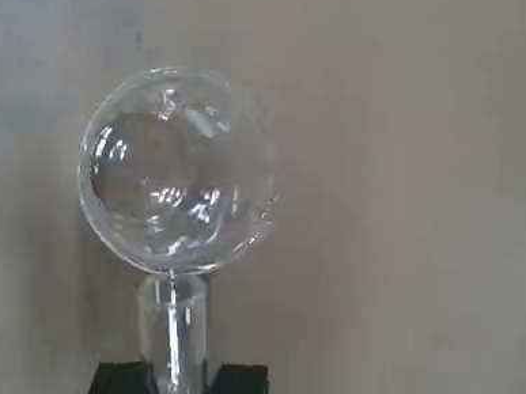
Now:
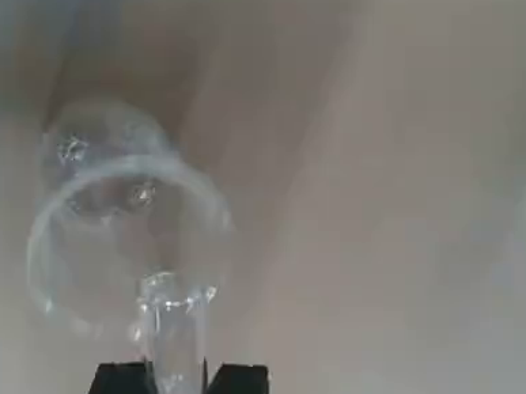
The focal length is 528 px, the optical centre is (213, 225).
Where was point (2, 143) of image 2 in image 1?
[49, 148]
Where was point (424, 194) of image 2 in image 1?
[471, 177]
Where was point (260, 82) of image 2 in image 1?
[282, 73]
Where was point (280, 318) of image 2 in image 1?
[352, 329]
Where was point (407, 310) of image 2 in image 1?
[489, 313]
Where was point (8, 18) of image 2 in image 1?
[50, 32]
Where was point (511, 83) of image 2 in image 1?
[525, 57]
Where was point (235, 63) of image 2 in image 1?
[256, 57]
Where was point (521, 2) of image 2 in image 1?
out of view
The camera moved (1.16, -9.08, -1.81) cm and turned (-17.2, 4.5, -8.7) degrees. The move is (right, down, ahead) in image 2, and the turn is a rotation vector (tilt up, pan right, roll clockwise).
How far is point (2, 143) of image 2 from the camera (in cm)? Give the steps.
In image 1: (49, 148)
Lens distortion: small
With the camera's turn undone = (49, 148) rotated by (17.2, -4.5, 8.7) degrees = (11, -63)
Parallax in y = -63 − 143 = -206 px
Pixels from centre = -63 − 225 = -288 px
Depth = (focal length × move down − pixels from centre × move ahead) ÷ parallax = (528 × (-9.08) − (-288) × (-1.81)) ÷ (-206) = (-4794.24 − 521.28) ÷ (-206) = -5315.52 ÷ (-206) = 25.8 cm
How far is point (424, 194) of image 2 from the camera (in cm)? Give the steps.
In image 1: (471, 177)
Lens distortion: small
With the camera's turn undone = (471, 177) rotated by (17.2, -4.5, 8.7) degrees = (452, 52)
Parallax in y = 52 − 194 = -142 px
Pixels from centre = 52 − 225 = -173 px
Depth = (focal length × move down − pixels from centre × move ahead) ÷ parallax = (528 × (-9.08) − (-173) × (-1.81)) ÷ (-142) = (-4794.24 − 313.13) ÷ (-142) = -5107.37 ÷ (-142) = 36.0 cm
